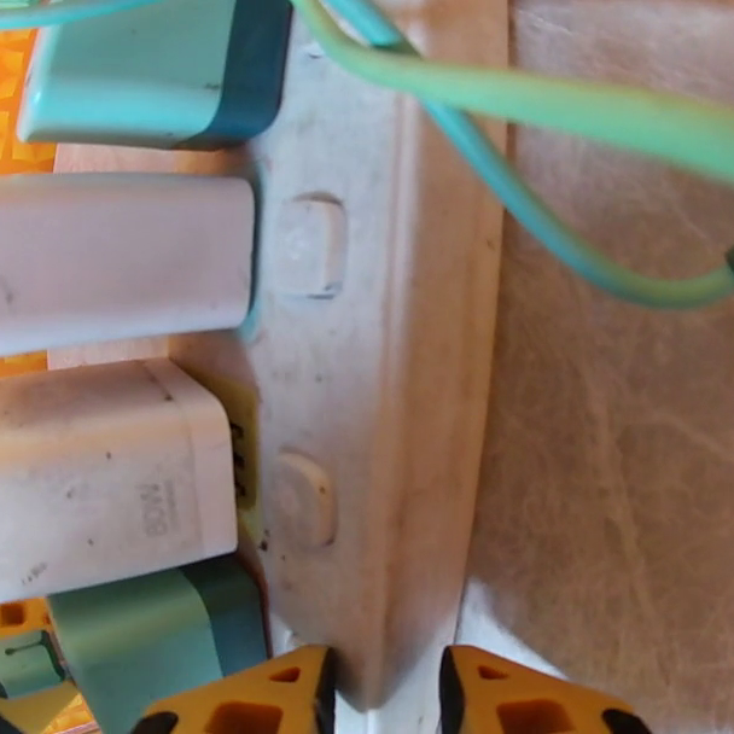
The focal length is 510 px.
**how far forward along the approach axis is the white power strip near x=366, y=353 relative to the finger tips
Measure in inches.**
0.4 inches

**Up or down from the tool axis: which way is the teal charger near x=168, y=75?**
up

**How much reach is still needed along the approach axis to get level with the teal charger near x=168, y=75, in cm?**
1.8 centimeters

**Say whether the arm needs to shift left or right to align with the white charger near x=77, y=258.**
left

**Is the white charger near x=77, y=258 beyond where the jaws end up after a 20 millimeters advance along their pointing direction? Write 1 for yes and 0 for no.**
0

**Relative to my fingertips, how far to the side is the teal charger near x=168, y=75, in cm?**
left: 3.6 centimeters

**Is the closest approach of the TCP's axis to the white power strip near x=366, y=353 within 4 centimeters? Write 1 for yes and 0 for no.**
0

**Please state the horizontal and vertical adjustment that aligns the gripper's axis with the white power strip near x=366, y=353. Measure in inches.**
left: 0.2 inches and up: 2.2 inches

